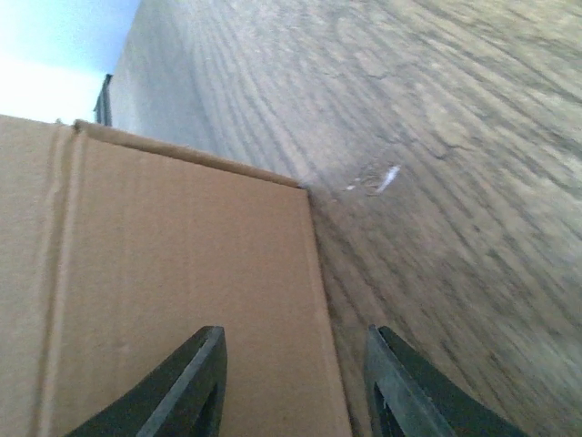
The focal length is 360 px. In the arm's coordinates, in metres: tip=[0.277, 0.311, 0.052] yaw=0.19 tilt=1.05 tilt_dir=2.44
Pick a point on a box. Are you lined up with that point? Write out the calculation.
Box: pixel (140, 241)
Where the gripper would land, going straight down: (380, 343)
Gap right in the picture ≈ -0.032 m
Gap up in the picture ≈ 0.029 m
Picture right, in the arm's axes = (cos(yaw), sin(yaw)) = (cos(0.19), sin(0.19)) = (0.982, 0.189)
Picture up, in the arm's axes = (-sin(yaw), cos(yaw)) = (-0.189, 0.982)
Move = gap right * picture right + gap up * picture up = -0.032 * (0.982, 0.189) + 0.029 * (-0.189, 0.982) = (-0.037, 0.022) m
Target = tip + move = (0.277, 0.311) + (-0.037, 0.022) = (0.240, 0.333) m
Length of the move = sqrt((-0.037)^2 + 0.022^2) = 0.043 m
Lined up (within 0.02 m)? 0.043 >= 0.02, so no
